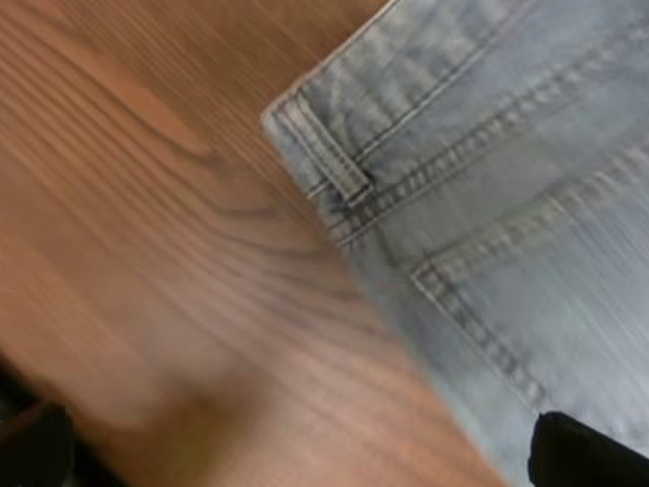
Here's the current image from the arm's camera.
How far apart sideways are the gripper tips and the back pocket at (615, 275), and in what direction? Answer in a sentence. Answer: The arm's lateral step to align the jaws with the back pocket at (615, 275) is 12.8cm right.
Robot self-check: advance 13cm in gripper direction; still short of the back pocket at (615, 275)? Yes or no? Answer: no
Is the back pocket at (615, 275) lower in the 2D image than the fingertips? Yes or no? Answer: No.
